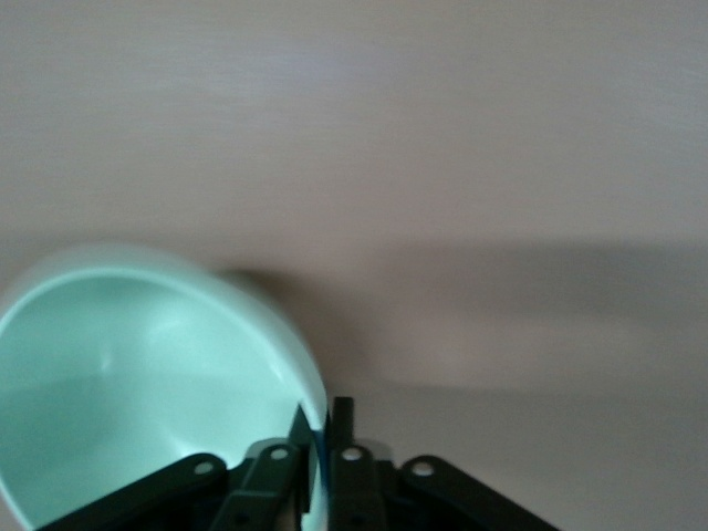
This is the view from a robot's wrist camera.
The bowl at (144, 376) — depth in cm? Use a full sentence. (Use null if it's out of view.)
The camera sees the bowl at (144, 376) at a depth of 18.6 cm.
At what distance from the camera does the spot at pixel (63, 282) appear in cm? Use a full sentence.
From the viewpoint of this photo, the spot at pixel (63, 282) is 15.5 cm away.
